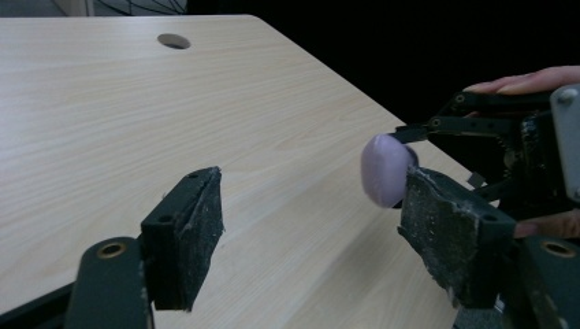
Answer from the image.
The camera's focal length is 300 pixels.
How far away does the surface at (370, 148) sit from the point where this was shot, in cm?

20.8 cm

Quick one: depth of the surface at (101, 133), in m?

0.297 m

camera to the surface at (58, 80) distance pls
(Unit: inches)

12.9 in

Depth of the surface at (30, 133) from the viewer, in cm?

27.0 cm

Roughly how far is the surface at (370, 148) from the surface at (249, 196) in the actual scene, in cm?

14.3 cm

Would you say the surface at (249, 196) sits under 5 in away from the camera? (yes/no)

no

